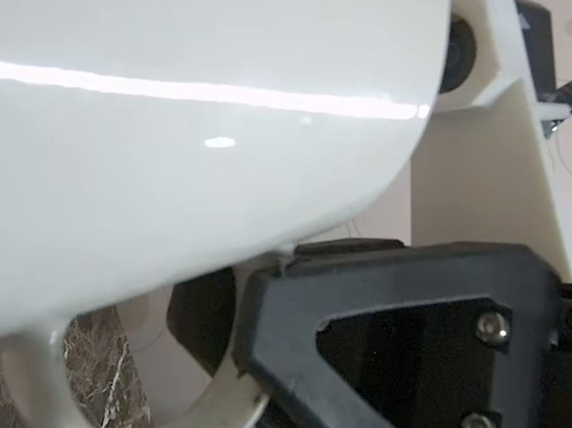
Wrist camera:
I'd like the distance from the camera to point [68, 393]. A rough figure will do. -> about 8 centimeters
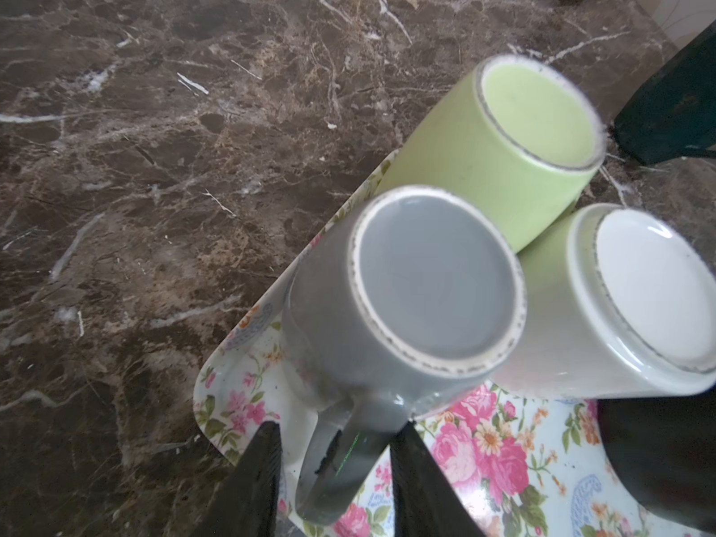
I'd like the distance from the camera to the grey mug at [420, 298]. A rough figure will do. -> about 8 centimeters
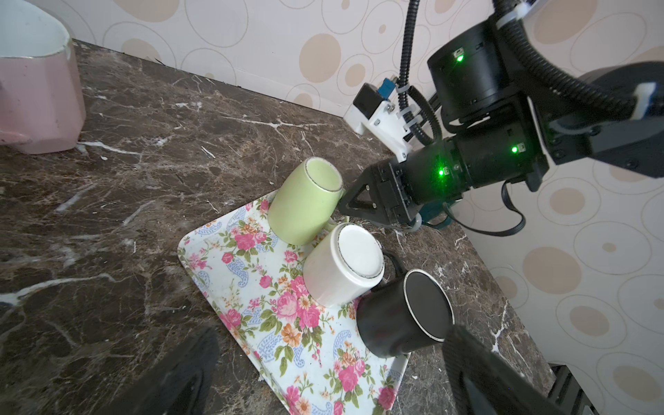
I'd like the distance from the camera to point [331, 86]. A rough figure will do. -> about 62 centimeters
